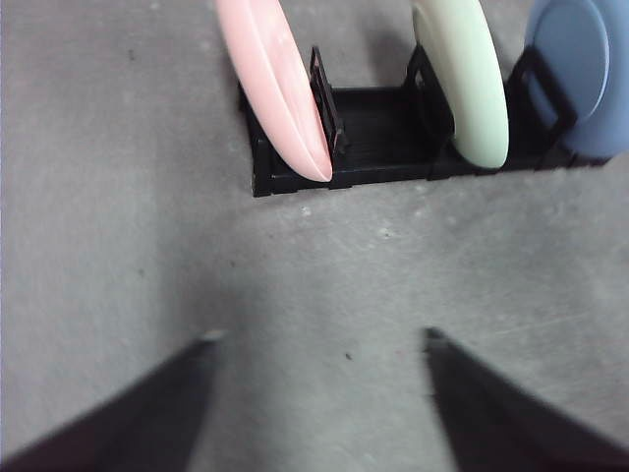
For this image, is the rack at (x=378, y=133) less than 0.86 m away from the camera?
yes
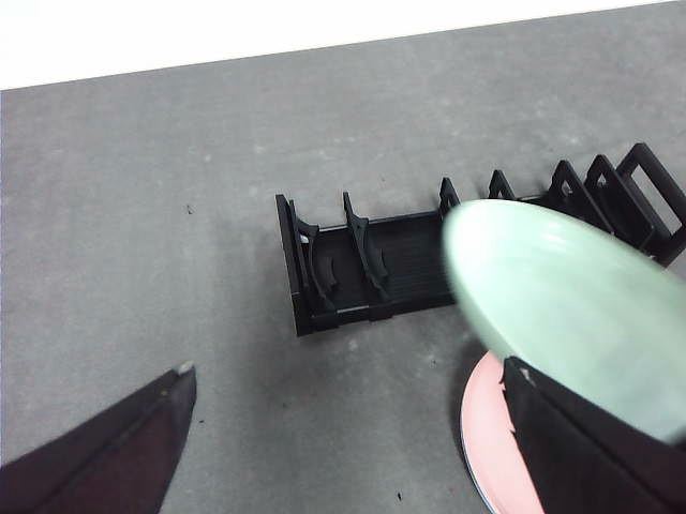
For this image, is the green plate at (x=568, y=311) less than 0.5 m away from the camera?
yes
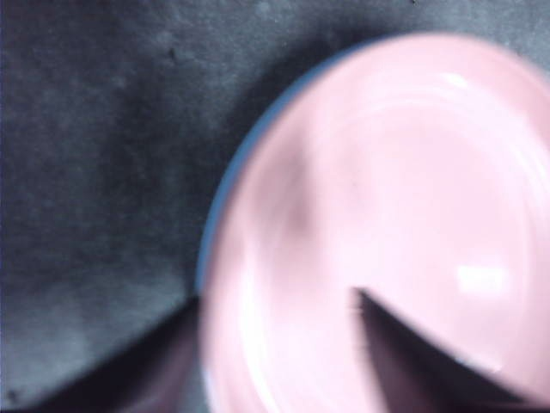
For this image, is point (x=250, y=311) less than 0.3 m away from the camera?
yes
